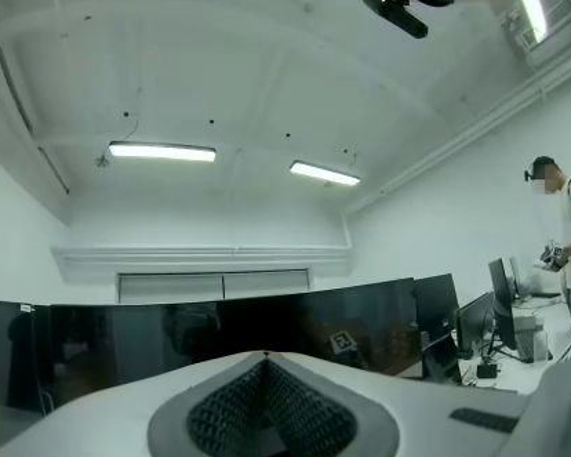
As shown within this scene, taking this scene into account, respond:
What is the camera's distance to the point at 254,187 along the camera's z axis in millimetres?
3816

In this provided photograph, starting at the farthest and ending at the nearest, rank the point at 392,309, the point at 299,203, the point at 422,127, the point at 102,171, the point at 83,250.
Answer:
the point at 299,203 > the point at 422,127 > the point at 102,171 > the point at 83,250 > the point at 392,309

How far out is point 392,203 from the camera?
12.425 feet

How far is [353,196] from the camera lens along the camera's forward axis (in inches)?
176.57

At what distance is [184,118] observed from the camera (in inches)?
91.10

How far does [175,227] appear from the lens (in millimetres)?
3155

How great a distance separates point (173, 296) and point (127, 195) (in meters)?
1.90

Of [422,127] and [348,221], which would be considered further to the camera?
[348,221]

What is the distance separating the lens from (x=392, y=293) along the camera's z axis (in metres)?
0.38

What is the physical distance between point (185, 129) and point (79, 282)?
2.86 meters

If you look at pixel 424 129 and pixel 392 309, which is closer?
pixel 392 309

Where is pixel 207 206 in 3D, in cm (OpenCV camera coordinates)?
(-136.0, -40.6, 350.5)

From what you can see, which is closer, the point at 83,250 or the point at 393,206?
the point at 83,250

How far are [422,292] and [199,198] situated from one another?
346.6 cm

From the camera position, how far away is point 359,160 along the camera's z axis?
3.70 meters

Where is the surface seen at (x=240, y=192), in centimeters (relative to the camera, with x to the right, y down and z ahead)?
(-83.8, -68.7, 386.0)

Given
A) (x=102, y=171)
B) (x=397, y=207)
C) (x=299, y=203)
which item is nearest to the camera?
(x=102, y=171)

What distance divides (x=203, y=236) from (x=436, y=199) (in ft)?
12.79

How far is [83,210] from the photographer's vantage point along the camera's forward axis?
2548 mm

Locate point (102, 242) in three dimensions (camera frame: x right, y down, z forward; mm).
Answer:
(-2844, 152, 2563)

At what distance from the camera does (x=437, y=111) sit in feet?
8.68

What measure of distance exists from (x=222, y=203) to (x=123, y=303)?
2423mm

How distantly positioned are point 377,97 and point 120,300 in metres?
4.87
